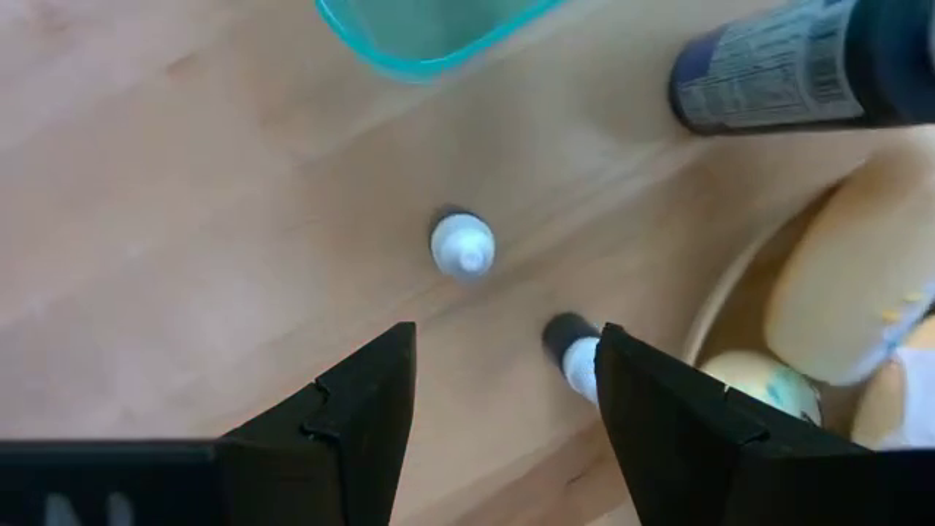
Fingers up or down in cam image for the small bottle @ <462, 241>: Up
the small bottle @ <462, 241> left/right of gripper: Left
forward gripper travel left to the small bottle @ <462, 241>: 0.019 meters
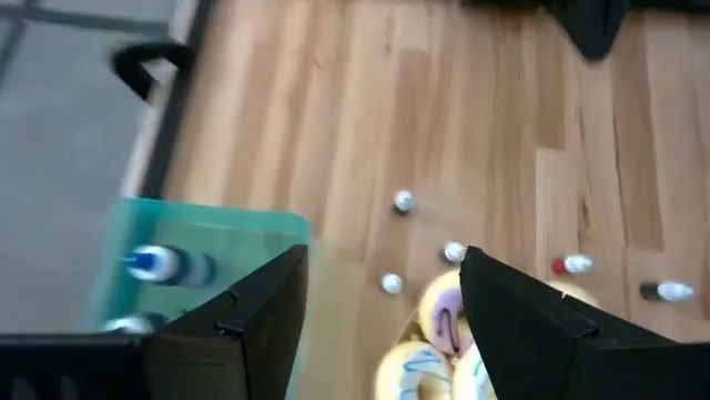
Fingers up or down in cam image for the blue-capped bottle @ <166, 266>: Down
the blue-capped bottle @ <166, 266> left/right of gripper: Left
forward gripper travel left to the blue-capped bottle @ <166, 266>: 0.154 meters
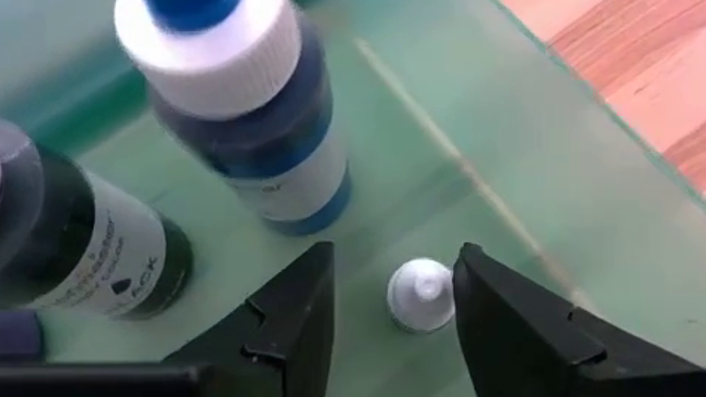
the translucent teal tray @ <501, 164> left/right of gripper: Right
forward gripper travel left to the translucent teal tray: 0.060 meters
